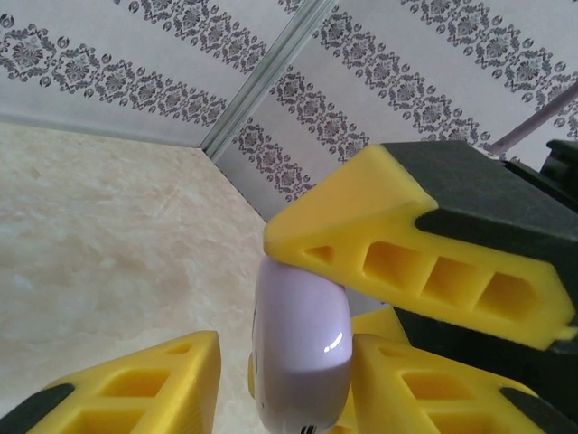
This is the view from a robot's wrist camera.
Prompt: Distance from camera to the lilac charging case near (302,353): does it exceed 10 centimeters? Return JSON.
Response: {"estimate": false}

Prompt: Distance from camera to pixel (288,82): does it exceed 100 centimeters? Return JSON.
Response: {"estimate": false}

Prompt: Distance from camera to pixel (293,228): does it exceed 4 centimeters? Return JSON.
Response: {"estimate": true}

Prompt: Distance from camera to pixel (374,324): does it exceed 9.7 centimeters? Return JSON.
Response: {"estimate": true}

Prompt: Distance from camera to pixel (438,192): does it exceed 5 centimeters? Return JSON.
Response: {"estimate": true}

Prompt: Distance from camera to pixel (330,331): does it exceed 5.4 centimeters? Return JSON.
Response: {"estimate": true}

